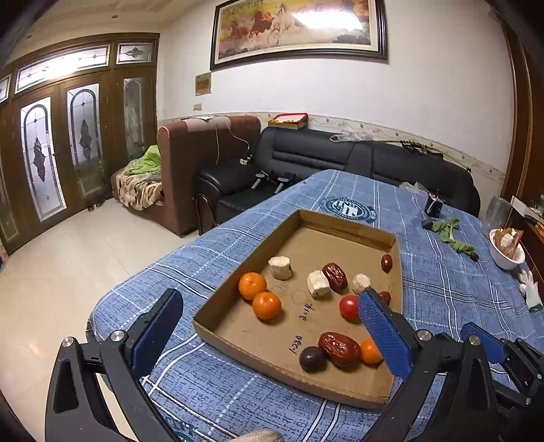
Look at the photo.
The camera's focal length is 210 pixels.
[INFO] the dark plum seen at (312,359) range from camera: 17 centimetres.
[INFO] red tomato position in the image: (349,308)
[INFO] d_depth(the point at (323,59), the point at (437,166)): 24 centimetres.
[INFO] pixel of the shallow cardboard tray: (326,238)
